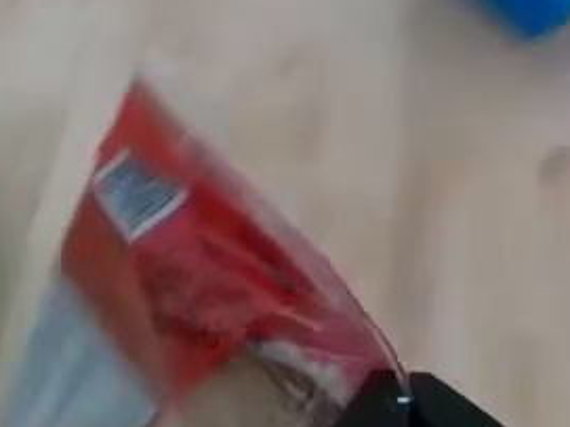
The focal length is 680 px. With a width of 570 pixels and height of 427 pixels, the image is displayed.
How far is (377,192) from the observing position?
38.7 cm

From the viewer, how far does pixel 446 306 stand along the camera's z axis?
13.96 inches

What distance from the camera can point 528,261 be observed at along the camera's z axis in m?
0.376

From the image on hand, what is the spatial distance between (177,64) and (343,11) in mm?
118

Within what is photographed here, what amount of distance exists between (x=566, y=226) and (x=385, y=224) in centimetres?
11.1

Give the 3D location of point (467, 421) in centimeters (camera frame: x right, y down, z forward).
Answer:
(2.3, 2.6, 8.2)

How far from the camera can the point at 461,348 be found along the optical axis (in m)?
0.343

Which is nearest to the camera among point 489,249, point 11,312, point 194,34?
point 11,312

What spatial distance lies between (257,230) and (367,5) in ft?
1.175

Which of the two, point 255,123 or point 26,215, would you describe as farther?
point 255,123

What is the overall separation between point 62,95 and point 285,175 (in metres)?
0.130

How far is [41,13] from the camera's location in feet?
1.380

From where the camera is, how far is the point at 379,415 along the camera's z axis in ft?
0.279

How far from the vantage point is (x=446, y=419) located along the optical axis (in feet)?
0.273

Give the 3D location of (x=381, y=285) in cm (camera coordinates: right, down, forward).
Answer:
(5.2, 3.8, 35.7)

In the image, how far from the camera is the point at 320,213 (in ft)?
1.229

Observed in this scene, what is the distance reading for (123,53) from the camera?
1.356ft

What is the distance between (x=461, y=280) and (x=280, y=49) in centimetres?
18.1

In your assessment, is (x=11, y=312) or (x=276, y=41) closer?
(x=11, y=312)

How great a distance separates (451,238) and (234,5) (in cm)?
20.2

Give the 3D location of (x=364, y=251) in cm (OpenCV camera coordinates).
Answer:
(4.4, 2.1, 36.6)

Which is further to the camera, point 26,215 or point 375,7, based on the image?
point 375,7

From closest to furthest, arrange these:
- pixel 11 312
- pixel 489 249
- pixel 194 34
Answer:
pixel 11 312 → pixel 489 249 → pixel 194 34
